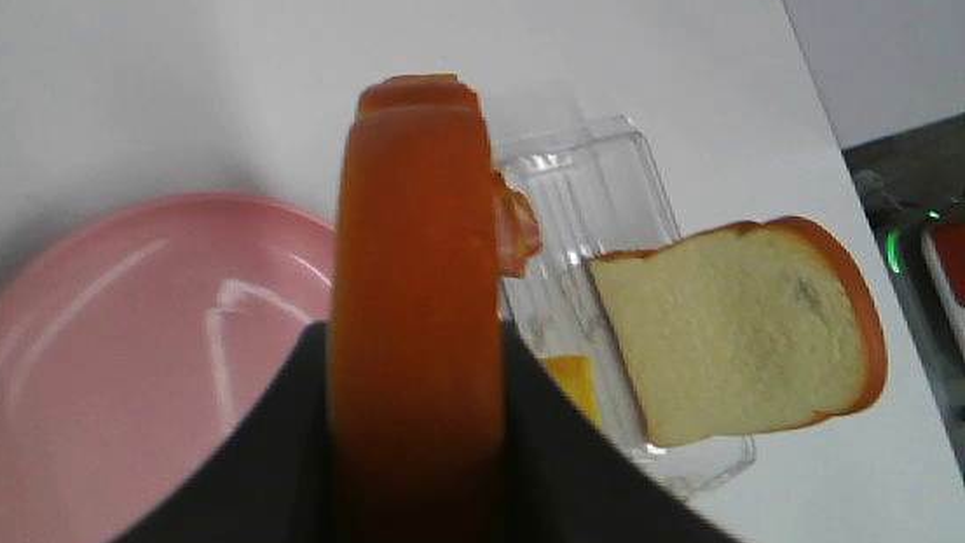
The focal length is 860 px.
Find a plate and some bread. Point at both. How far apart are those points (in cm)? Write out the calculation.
Plate: pixel (124, 353), depth ≈ 33.5 cm
Bread: pixel (745, 325), depth ≈ 42.4 cm
Difference across the image ≈ 27.5 cm
Depth difference = 42.4 − 33.5 = 8.9 cm
Total distance = √(difference across the image² + depth difference²) = √(27.5² + 8.9²) = 28.9 cm
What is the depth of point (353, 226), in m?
0.092
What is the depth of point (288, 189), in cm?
40.7
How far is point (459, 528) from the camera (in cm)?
8.5
